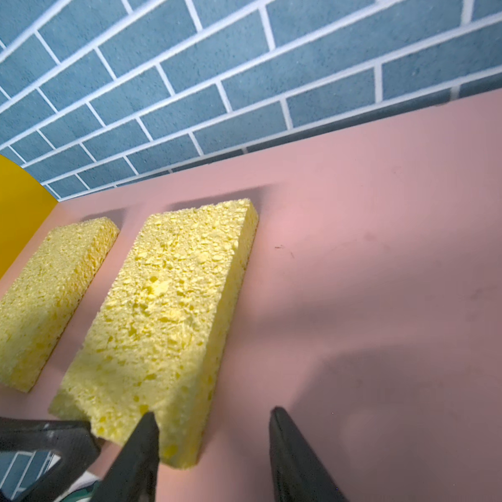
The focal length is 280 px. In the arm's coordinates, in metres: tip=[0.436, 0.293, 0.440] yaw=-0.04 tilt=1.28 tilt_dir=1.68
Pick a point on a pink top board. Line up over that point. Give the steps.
Pink top board: pixel (418, 325)
Spot straight below the gripper: (227, 439)
Error right in the image ≈ 0.075 m
Error up in the image ≈ 0.025 m
Image right, in the arm's axes = (cos(yaw), sin(yaw)) = (cos(-0.04), sin(-0.04)) = (0.999, -0.040)
Image up, in the arm's axes = (-sin(yaw), cos(yaw)) = (0.040, 0.999)
Move = error right · image right + error up · image up = 0.075 · (0.999, -0.040) + 0.025 · (0.040, 0.999) = (0.076, 0.022) m
Goal = tip + move = (0.436, 0.293) + (0.076, 0.022) = (0.512, 0.315) m
Distance to move = √(0.076² + 0.022²) = 0.079 m
Lined up before the move (within 0.02 m)? 0.079 ≥ 0.02, so no
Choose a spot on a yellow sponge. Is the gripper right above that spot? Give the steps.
Yellow sponge: pixel (6, 352)
Spot straight below the gripper: (227, 439)
Error right in the image ≈ -0.140 m
Error up in the image ≈ 0.057 m
Image right, in the arm's axes = (cos(yaw), sin(yaw)) = (cos(-0.04), sin(-0.04)) = (0.999, -0.040)
Image up, in the arm's axes = (-sin(yaw), cos(yaw)) = (0.040, 0.999)
Move = error right · image right + error up · image up = -0.140 · (0.999, -0.040) + 0.057 · (0.040, 0.999) = (-0.138, 0.063) m
Goal = tip + move = (0.436, 0.293) + (-0.138, 0.063) = (0.298, 0.356) m
Distance to move = √((-0.138)² + 0.063²) = 0.152 m
Lined up (within 0.02 m)? 0.152 ≥ 0.02, so no
